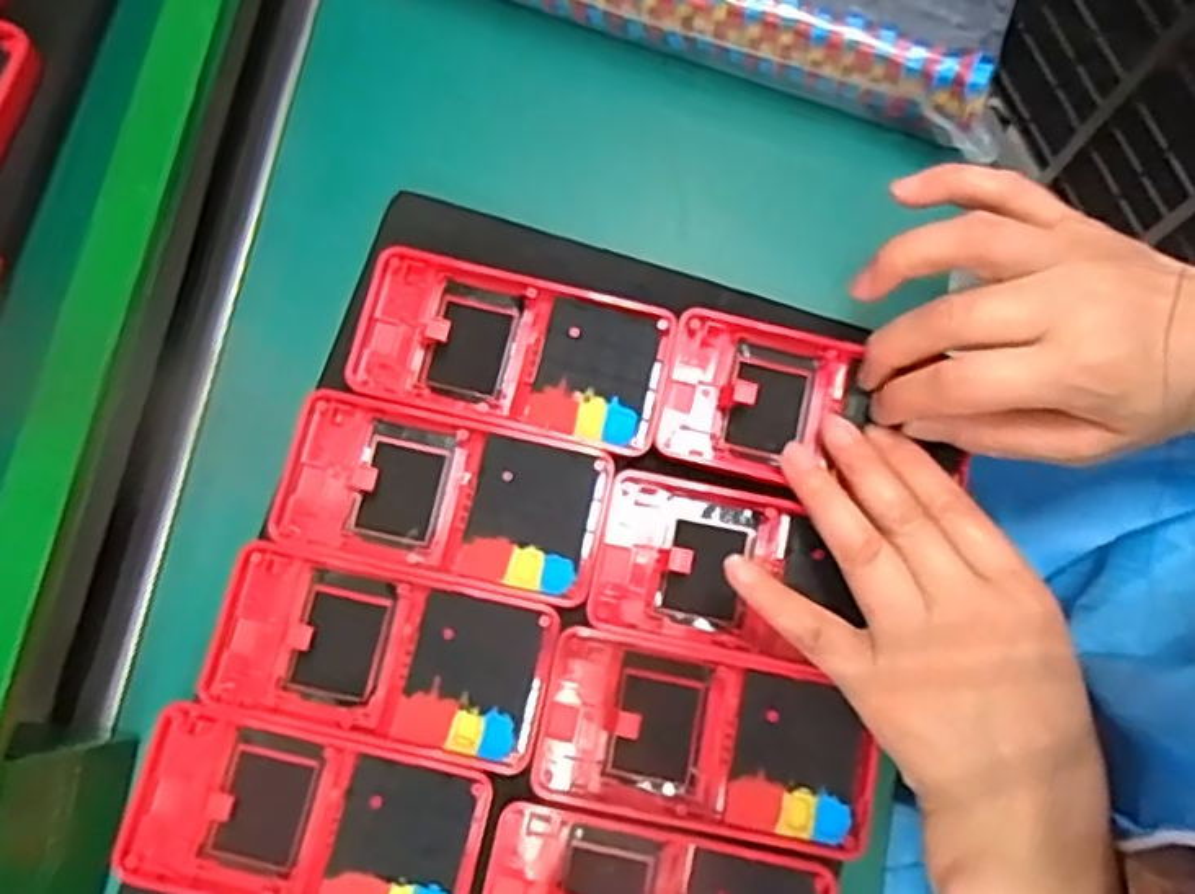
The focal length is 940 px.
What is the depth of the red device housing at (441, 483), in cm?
36.1
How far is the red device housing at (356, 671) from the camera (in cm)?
34.8
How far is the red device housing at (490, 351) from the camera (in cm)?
38.0
